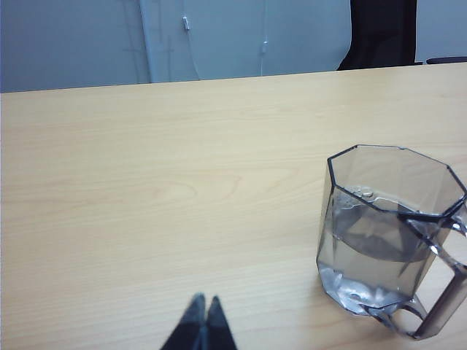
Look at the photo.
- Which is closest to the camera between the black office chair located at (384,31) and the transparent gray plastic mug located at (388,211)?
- the transparent gray plastic mug
